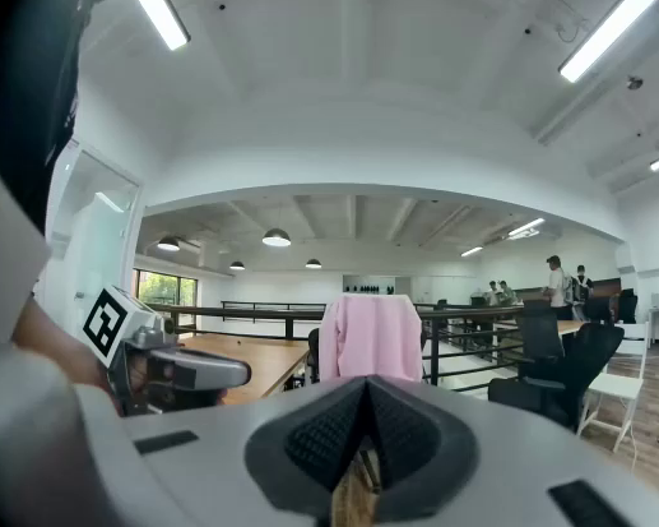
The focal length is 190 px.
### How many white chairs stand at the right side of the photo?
One

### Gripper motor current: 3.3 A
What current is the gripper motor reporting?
3.3 A

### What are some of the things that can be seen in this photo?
There are wooden-topped tables, dark office chairs, a white chair, railings, hanging lamps, a pink garment and a few people.

### In terms of distance to the camera, which is greater: pixel (281, 305) or pixel (339, 340)?
pixel (281, 305)

### Is pixel (339, 130) nearer the camera than the pink sweatshirt located at (371, 337), or is it the reverse?
pink sweatshirt located at (371, 337)

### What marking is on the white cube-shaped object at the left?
It has a black-and-white square marker pattern, like a blocky code.

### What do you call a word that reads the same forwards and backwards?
A palindrome

